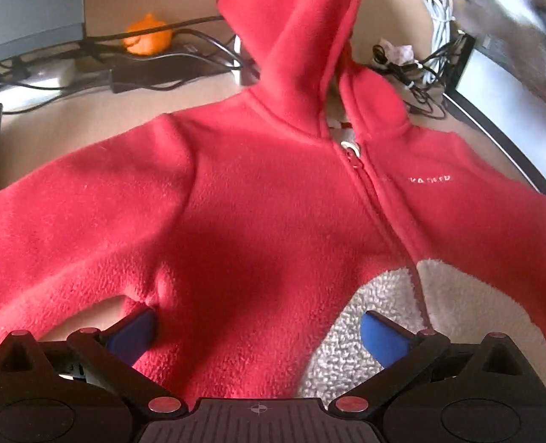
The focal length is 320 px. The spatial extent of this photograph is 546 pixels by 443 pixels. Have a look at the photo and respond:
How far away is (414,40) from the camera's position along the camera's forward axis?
16.76 inches

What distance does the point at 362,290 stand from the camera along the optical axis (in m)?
0.173

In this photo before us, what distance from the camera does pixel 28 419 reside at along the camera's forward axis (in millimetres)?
42

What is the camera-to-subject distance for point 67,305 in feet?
0.422

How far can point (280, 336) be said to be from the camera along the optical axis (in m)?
0.149

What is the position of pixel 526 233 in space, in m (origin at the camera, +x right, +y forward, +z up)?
(0.218, 0.211, -0.007)

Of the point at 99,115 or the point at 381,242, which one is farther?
the point at 99,115

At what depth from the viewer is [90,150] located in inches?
8.04

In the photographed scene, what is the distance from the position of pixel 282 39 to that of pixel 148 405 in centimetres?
27.9

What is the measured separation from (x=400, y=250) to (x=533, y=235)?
145 millimetres

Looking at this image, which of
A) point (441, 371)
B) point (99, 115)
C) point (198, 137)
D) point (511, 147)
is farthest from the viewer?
point (511, 147)

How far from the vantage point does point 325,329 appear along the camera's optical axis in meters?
0.155

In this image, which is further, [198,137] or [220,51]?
[220,51]

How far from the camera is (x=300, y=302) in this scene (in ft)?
0.537

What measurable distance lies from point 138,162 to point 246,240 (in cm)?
9.5

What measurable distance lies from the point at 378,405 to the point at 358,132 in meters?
0.247

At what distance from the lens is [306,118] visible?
258 mm

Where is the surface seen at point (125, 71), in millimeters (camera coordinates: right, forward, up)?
(-157, 294, 165)

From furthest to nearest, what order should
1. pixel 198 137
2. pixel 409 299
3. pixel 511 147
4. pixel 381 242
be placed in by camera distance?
pixel 511 147, pixel 198 137, pixel 381 242, pixel 409 299

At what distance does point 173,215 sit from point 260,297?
70mm

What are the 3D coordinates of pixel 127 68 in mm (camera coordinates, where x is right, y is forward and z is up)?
(-154, 293, 167)

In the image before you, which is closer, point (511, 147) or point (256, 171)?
point (256, 171)
